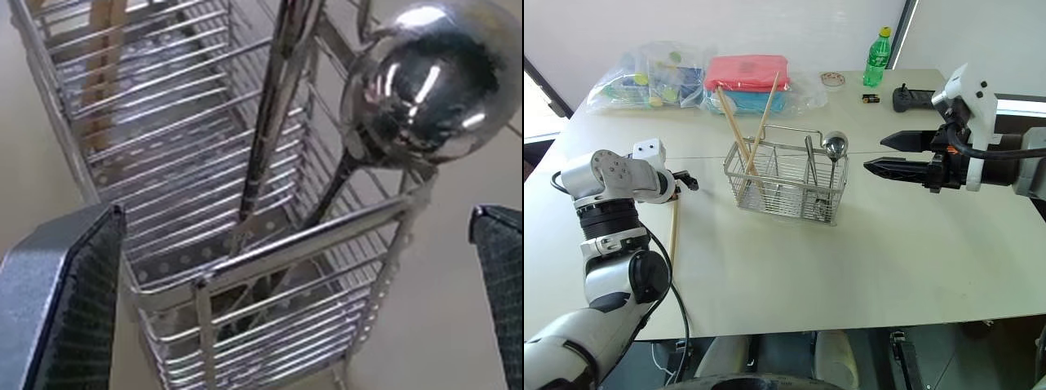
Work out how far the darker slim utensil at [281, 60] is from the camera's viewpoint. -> 210 mm.
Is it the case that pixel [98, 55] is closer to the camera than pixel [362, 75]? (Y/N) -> N.
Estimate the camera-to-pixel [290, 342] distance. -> 242 mm.
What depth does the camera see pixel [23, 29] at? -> 228 mm.
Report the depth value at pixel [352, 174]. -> 198 mm.
